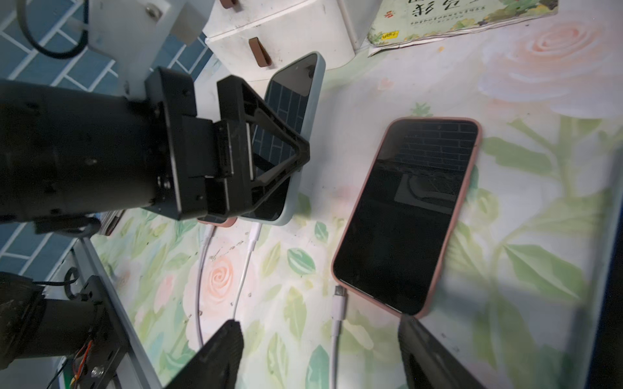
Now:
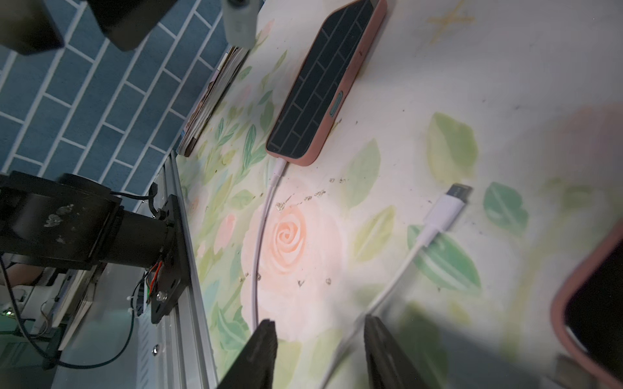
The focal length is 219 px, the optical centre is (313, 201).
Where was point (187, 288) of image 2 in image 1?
[126, 355]
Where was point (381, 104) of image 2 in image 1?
hidden
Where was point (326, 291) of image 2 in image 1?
[249, 301]
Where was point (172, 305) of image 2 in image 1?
[110, 378]
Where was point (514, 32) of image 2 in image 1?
[319, 154]
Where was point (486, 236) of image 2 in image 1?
[315, 246]
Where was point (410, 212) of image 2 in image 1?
[287, 242]
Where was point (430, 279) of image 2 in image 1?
[297, 273]
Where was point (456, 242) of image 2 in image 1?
[305, 252]
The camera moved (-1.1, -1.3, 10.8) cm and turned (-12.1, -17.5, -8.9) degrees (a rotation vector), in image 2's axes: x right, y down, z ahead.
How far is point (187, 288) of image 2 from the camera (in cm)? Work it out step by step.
Match in image 1: (126, 355)
Lens distortion: small, but non-square pixels can throw off triangulation
Depth ≈ 24.8 cm
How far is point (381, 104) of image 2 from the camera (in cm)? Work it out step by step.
Match in image 1: hidden, so can't triangulate
Depth ≈ 15.1 cm
